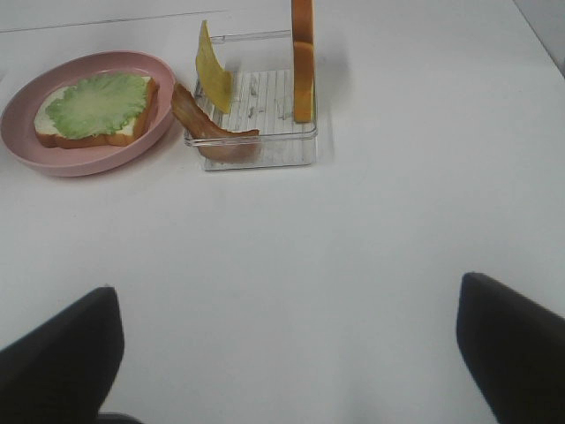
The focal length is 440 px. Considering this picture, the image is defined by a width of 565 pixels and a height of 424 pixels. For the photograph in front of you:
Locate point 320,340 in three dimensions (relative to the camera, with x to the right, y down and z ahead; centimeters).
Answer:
(3.0, 11.3, 34.6)

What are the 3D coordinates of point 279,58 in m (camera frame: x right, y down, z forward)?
(-0.004, -0.182, 0.589)

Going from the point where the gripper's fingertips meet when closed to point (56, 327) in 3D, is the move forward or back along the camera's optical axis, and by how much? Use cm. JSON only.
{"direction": "back", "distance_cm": 2.6}

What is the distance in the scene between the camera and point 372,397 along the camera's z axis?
31.5 centimetres

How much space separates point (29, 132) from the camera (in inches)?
20.70

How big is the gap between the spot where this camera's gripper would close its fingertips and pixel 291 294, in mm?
258

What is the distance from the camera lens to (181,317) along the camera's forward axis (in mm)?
370

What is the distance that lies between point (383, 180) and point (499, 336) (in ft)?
1.14

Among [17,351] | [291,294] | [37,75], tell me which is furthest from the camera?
[37,75]

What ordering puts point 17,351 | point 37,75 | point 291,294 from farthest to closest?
point 37,75, point 291,294, point 17,351

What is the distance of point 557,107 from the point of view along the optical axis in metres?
0.48

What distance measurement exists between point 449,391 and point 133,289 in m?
0.27

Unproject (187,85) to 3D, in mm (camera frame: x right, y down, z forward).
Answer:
(-123, -143, 574)

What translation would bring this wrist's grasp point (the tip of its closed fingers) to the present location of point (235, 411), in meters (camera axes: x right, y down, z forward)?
(-0.034, 0.124, 0.199)

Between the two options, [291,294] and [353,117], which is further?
[353,117]

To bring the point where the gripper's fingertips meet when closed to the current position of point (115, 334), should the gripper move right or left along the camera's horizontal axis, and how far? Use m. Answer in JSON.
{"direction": "left", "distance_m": 0.043}

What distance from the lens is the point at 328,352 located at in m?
0.34

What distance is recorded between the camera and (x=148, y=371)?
13.58 inches

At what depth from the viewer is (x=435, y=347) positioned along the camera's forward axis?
0.33m

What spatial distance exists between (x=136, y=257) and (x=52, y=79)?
0.30m

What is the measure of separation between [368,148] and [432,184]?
0.08 m

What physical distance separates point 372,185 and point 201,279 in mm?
188

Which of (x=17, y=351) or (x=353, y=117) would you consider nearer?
(x=17, y=351)

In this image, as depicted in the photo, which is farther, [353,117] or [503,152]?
[353,117]

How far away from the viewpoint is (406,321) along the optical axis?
34.8cm

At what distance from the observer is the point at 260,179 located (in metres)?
0.46

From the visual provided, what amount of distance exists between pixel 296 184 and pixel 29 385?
37.8cm
